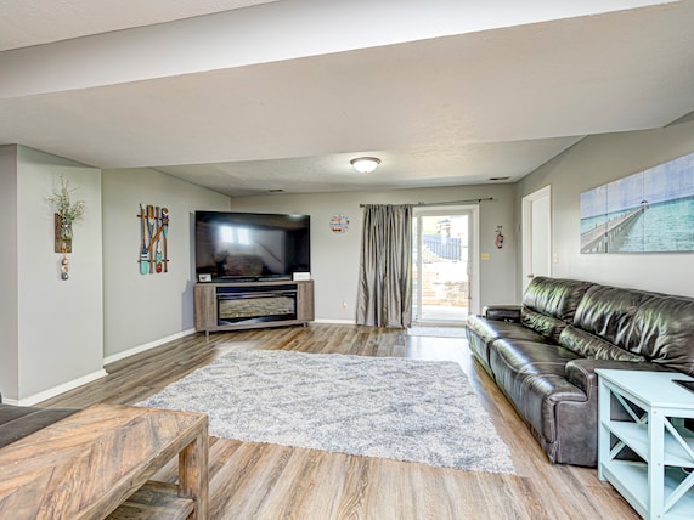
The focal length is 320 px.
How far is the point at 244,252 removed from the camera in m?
5.31

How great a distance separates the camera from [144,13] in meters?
1.49

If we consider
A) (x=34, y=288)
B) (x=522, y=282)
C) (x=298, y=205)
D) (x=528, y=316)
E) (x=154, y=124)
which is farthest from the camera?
(x=298, y=205)

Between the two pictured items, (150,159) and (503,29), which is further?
(150,159)

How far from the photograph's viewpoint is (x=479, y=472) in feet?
6.00

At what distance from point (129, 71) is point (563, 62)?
2111 millimetres

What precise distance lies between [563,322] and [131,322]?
4.75 meters

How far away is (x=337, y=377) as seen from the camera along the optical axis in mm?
3189

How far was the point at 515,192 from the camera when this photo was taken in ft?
17.3

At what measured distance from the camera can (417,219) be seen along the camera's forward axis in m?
5.74

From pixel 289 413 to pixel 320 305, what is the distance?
3562 millimetres

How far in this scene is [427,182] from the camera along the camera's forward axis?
5.25 meters

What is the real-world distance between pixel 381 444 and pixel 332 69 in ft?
7.12

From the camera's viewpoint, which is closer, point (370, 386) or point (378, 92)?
point (378, 92)

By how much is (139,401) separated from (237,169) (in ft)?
9.39

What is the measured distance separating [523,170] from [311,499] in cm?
452

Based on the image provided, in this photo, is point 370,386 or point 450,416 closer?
point 450,416

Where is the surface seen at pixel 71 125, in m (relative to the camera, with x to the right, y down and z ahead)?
(-1.90, -0.92, 2.18)

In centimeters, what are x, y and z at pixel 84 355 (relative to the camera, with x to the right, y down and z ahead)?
(-258, 94, 311)

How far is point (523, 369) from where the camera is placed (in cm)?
229

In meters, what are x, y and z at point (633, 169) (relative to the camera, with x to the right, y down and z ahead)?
(2.20, -0.70, 2.56)

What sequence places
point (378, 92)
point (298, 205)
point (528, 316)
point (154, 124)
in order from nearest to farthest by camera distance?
point (378, 92) < point (154, 124) < point (528, 316) < point (298, 205)

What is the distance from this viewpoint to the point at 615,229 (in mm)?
2729
